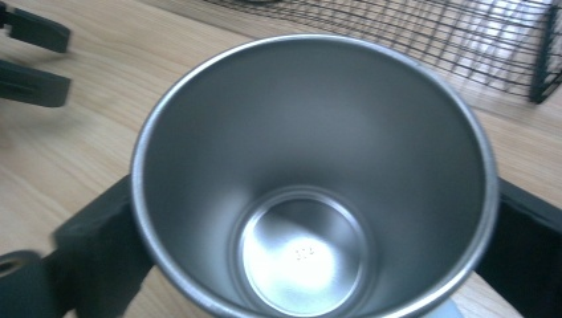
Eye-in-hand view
* **viewer distance to pixel x=529, y=25 (centimetres):** 25
* **straight-line distance pixel x=455, y=29 to pixel x=529, y=25 (centimetres):** 6
* **pixel x=159, y=289 distance from lens (centimetres):** 15
* **nearer of pixel x=455, y=29 and pixel x=118, y=249:** pixel x=118, y=249
* **pixel x=159, y=289 to pixel x=114, y=141 straight line (centimetres):** 12
